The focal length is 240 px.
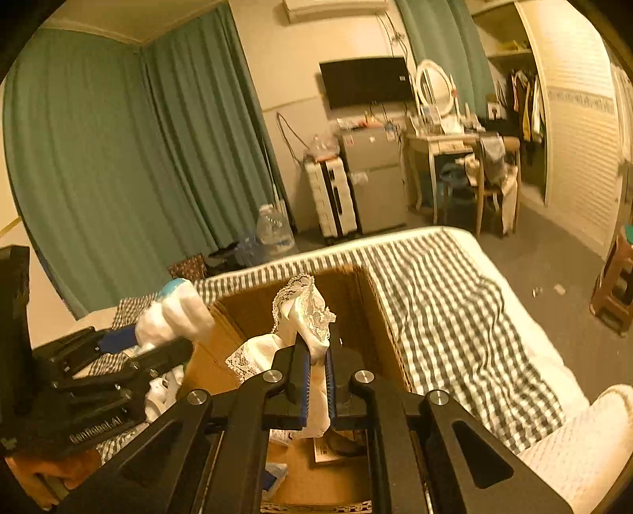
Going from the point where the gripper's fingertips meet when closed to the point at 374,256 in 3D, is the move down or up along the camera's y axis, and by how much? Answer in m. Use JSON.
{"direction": "up", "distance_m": 0.057}

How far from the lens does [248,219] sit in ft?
7.365

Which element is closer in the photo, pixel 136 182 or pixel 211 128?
pixel 136 182

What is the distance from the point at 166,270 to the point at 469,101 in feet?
9.593

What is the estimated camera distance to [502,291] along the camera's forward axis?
355 mm

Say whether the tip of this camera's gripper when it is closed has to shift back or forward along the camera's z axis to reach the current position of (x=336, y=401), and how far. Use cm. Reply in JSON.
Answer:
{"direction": "back", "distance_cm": 6.0}

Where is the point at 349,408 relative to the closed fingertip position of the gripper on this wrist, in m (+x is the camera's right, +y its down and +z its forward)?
(0.009, 0.009, -0.062)

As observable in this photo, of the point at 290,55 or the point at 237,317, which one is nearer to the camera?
the point at 237,317

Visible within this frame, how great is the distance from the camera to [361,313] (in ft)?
1.193

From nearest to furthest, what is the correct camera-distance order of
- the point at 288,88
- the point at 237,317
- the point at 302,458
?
1. the point at 302,458
2. the point at 237,317
3. the point at 288,88

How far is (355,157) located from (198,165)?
1.397 m

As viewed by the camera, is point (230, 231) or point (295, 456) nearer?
point (295, 456)

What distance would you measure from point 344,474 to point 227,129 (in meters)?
2.271

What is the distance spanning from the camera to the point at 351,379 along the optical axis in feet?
0.252

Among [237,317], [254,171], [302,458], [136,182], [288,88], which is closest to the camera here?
[302,458]

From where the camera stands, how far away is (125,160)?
121.6 cm

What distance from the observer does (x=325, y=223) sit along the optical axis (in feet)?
5.988

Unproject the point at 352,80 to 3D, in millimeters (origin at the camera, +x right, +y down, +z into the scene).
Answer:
(291, -1470, 1531)

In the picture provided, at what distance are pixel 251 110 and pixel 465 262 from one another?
6.533ft

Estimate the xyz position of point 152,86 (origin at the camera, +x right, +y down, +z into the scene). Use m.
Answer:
(-1.484, -1.625, 1.392)

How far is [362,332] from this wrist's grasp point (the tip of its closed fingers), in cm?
27.5

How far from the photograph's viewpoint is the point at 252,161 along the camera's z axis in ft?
6.470

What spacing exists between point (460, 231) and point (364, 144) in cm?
124.3

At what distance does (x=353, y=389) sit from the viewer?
7.4 centimetres

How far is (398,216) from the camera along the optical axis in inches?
72.88

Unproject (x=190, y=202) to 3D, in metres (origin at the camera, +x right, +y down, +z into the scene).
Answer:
(-1.179, -0.587, 2.037)

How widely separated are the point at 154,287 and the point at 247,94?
167.0 centimetres
